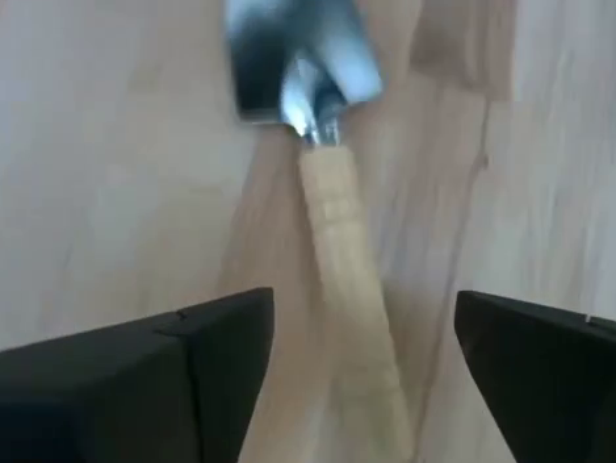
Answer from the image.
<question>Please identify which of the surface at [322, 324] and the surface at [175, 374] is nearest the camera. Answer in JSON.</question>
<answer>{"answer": "surface at [175, 374]"}</answer>
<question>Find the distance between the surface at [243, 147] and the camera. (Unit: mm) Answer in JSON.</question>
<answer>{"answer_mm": 140}</answer>
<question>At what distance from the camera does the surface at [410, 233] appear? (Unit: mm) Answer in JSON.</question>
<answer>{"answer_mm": 143}</answer>
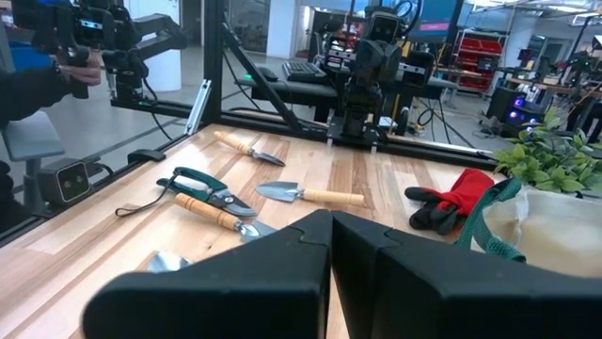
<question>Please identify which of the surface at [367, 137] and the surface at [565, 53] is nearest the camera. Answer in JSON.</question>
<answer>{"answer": "surface at [367, 137]"}</answer>
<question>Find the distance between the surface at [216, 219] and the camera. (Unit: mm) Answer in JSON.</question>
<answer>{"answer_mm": 393}</answer>
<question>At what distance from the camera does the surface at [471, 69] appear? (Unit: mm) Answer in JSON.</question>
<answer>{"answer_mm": 4841}</answer>
